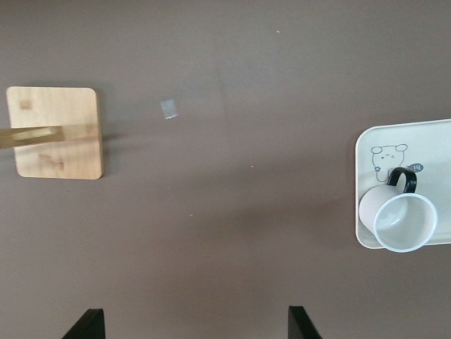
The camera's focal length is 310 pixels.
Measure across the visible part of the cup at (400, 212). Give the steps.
Actual size ~ 11.3 cm
Edge pixels: (378, 186), (426, 242)
Size in the image = sqrt((426 - 378)**2 + (242 - 186)**2) = 74 px
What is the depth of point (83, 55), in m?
0.53
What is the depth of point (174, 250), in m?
0.60
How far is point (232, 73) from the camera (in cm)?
51.9
